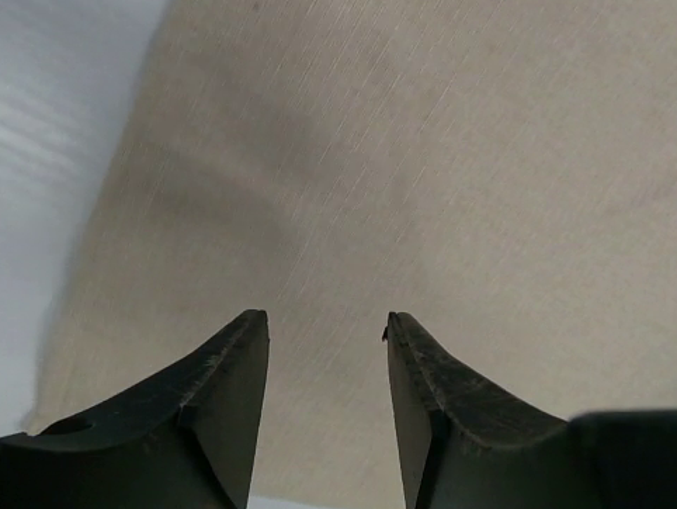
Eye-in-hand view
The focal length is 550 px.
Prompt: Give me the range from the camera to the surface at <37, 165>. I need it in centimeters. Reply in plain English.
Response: The camera sees the surface at <37, 165> at a depth of 15.6 cm.

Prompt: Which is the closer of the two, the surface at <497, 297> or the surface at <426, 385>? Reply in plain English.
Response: Comparing the surface at <497, 297> with the surface at <426, 385>, the nearer to the camera is the surface at <426, 385>.

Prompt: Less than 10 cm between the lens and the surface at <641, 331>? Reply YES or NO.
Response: NO

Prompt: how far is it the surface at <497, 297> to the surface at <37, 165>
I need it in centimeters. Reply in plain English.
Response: The surface at <497, 297> and the surface at <37, 165> are 16.9 cm apart.

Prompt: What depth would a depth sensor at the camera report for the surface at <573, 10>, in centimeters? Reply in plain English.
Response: The camera sees the surface at <573, 10> at a depth of 17.8 cm.

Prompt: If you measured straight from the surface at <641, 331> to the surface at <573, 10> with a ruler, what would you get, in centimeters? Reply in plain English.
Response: The real-world distance between the surface at <641, 331> and the surface at <573, 10> is approximately 15.2 cm.

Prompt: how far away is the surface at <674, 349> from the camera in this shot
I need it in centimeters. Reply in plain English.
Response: The picture puts the surface at <674, 349> at a depth of 26.6 cm.

